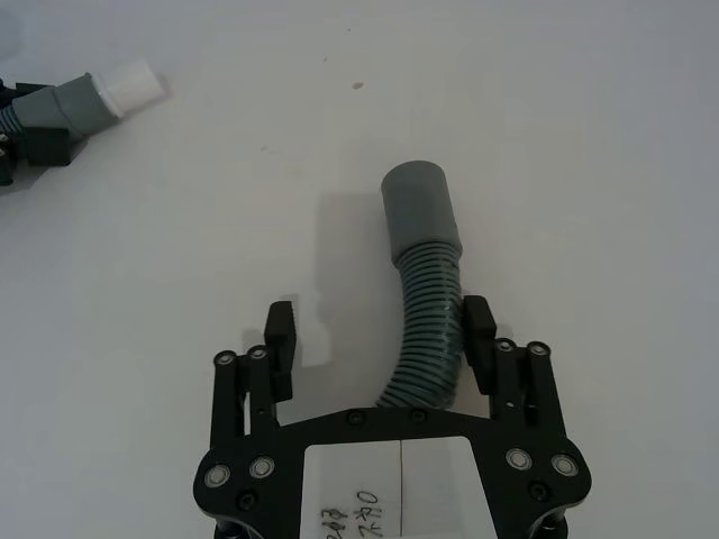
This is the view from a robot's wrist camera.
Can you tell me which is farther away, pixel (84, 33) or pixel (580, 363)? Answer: pixel (84, 33)
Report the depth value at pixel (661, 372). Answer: 15.8 cm
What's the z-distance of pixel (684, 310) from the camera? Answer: 16.6 cm
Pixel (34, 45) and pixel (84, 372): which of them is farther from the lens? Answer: pixel (34, 45)
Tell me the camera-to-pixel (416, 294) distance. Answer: 16.3 cm
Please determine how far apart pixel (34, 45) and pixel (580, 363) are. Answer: 32.5 cm
